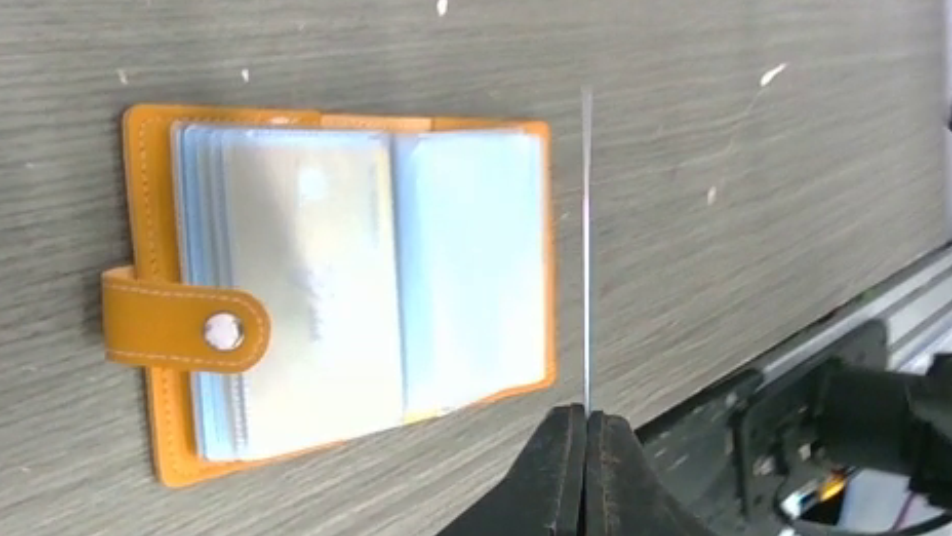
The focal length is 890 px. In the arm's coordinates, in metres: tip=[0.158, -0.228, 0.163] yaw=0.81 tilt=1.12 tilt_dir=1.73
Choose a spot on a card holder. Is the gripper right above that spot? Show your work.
Card holder: pixel (183, 329)
Spot straight below the gripper: (221, 372)
Error right in the picture ≈ -0.007 m
Error up in the picture ≈ 0.011 m
Picture right, in the arm's axes = (cos(yaw), sin(yaw)) = (cos(0.81), sin(0.81)) = (0.689, 0.724)
Picture up, in the arm's axes = (-sin(yaw), cos(yaw)) = (-0.724, 0.689)
Move = error right × picture right + error up × picture up = -0.007 × (0.689, 0.724) + 0.011 × (-0.724, 0.689) = (-0.013, 0.003) m
New position = tip + move = (0.158, -0.228) + (-0.013, 0.003) = (0.145, -0.225) m
Length of the move = √((-0.013)² + 0.003²) = 0.013 m
Lined up (within 0.02 m)? 0.013 < 0.02, so yes
